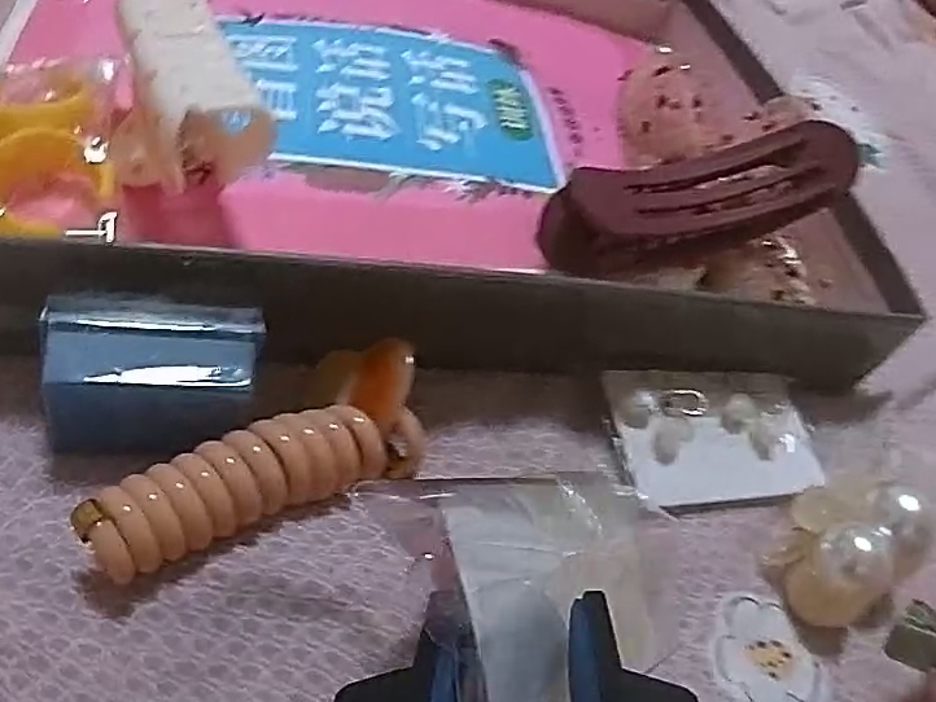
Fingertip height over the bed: 2.3 cm
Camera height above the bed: 14.1 cm
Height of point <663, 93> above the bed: 3.6 cm
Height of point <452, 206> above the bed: 0.0 cm
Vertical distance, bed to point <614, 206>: 2.0 cm
